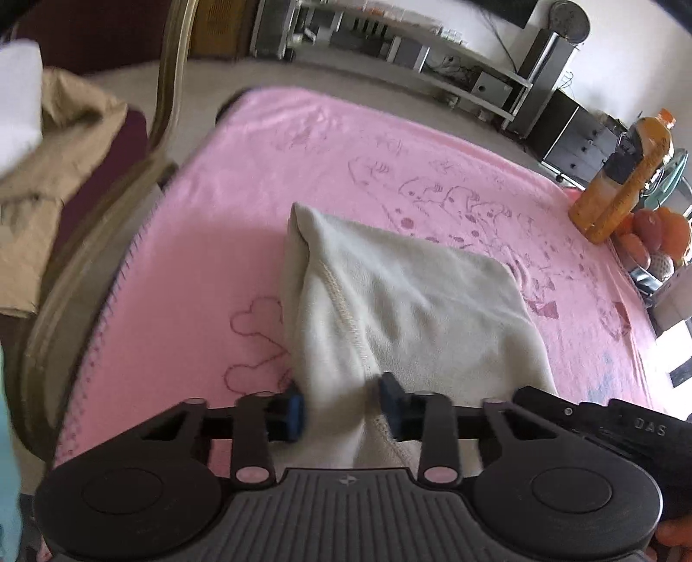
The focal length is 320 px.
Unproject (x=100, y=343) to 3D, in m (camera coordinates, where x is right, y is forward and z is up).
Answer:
(-0.149, 0.150, -0.024)

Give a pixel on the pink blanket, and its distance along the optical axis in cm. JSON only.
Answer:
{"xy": [242, 182], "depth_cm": 26.5}

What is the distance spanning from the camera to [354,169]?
0.324 meters

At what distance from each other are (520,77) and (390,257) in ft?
7.460

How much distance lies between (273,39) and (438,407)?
2.271 m

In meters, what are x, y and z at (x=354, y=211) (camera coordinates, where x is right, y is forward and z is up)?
(0.005, 0.280, 0.082)

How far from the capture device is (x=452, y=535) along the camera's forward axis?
0.043 m

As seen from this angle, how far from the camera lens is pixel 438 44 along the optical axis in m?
1.536

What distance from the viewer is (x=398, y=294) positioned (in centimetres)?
19.3

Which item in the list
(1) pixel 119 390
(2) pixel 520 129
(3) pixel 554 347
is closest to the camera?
(1) pixel 119 390

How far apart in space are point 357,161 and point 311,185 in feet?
0.277

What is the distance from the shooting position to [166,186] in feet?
0.805

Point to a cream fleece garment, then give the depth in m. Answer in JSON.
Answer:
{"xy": [402, 298], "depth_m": 0.192}

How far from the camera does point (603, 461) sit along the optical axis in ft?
0.168

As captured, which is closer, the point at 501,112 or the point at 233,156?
the point at 233,156

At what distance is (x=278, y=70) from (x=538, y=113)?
1.832 meters

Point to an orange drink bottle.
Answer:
[623,177]

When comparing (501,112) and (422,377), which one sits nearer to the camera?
(422,377)

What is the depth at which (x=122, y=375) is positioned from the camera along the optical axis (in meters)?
0.146

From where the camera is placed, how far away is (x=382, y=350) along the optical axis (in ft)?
0.563
